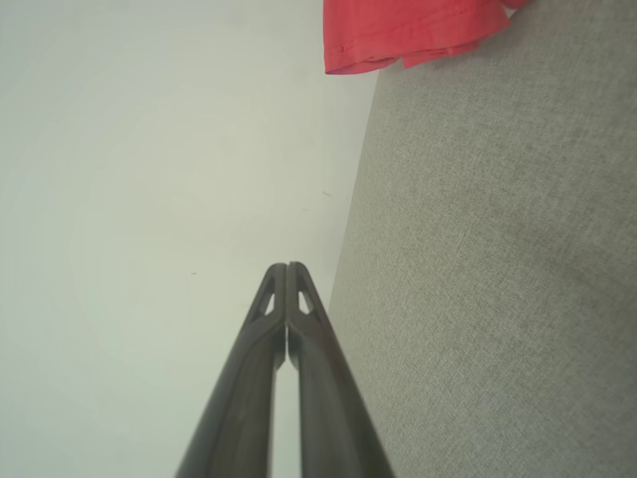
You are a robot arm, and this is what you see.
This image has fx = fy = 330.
Distance from camera: which is greater, the surface at (x=497, y=157) or the surface at (x=632, y=119)?
The surface at (x=497, y=157).

Tell me how much more distant the surface at (x=525, y=42) is than the surface at (x=610, y=188).
Roughly 0.048 m.

Estimate the camera's range to the surface at (x=227, y=168).
Roughly 0.574 m.

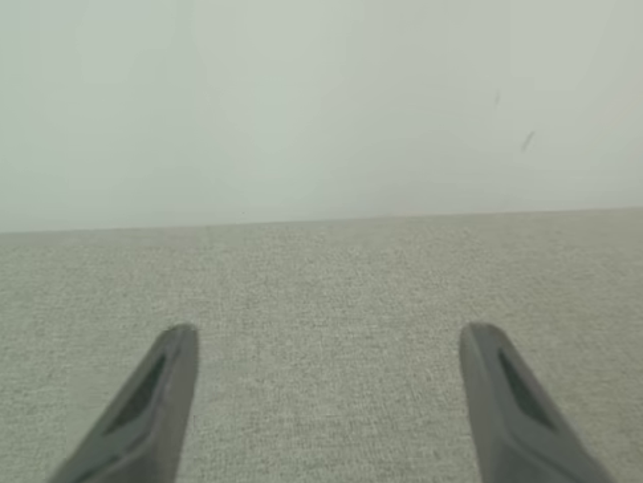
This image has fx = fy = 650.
Distance from camera: which is greater, the surface at (x=507, y=461) or the surface at (x=606, y=323)?
The surface at (x=606, y=323).

Tell me how much more distant the surface at (x=393, y=113) is than the surface at (x=387, y=300).
Roughly 0.258 m.

Estimate the camera's range to the surface at (x=629, y=226).
Roughly 0.396 m.

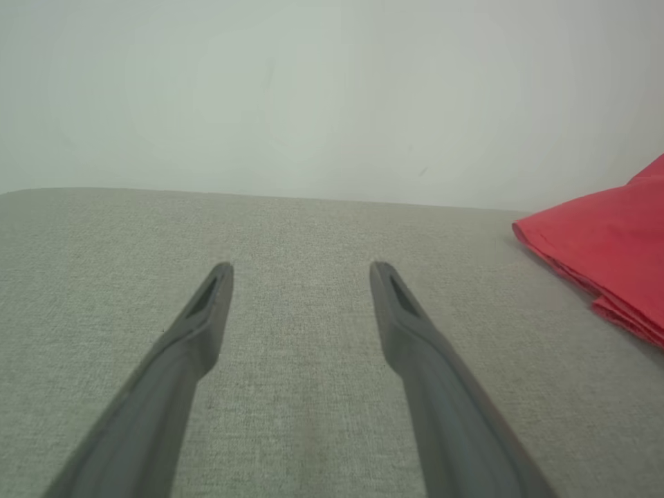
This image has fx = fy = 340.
Distance from camera: which is greater, the surface at (x=595, y=473) or the surface at (x=161, y=409)?
The surface at (x=595, y=473).

Estimate the camera's range to the surface at (x=484, y=39).
Roughly 0.525 m.

